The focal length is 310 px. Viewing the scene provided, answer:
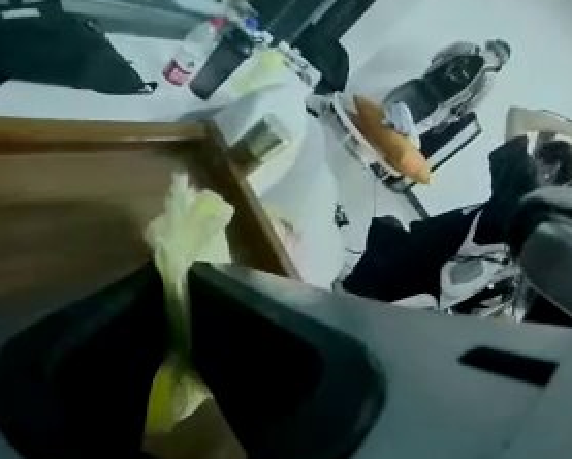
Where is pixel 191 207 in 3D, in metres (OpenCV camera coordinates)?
(-0.033, -0.007, 0.108)

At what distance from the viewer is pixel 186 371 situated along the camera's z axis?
0.12 meters

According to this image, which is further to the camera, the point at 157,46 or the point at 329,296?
the point at 157,46

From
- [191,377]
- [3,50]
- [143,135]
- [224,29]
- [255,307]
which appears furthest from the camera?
[224,29]

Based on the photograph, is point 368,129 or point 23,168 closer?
point 23,168

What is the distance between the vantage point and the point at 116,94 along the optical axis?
52.2cm

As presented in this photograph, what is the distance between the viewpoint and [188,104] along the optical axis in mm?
716

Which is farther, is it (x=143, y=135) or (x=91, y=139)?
(x=143, y=135)

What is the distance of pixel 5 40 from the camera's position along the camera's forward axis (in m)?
0.30

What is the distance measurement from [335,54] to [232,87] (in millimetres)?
1233

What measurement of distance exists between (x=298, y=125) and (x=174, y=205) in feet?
2.59

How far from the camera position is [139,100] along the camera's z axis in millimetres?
573

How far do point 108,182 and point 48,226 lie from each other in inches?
1.52

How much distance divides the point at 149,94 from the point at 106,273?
24.56 inches

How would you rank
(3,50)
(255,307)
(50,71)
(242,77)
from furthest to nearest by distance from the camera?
(242,77)
(50,71)
(3,50)
(255,307)

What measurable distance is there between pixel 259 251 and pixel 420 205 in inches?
142.68

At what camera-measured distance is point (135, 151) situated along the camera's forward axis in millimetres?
152

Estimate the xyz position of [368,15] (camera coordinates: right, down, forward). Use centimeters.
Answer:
(74.6, -153.4, 209.9)

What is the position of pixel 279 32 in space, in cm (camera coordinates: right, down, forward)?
(2.7, -101.6, 146.1)

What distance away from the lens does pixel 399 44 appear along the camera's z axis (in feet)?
7.29

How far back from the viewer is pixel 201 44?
59.3cm

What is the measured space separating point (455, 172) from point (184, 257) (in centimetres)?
355.8

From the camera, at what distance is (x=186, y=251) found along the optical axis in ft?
0.34
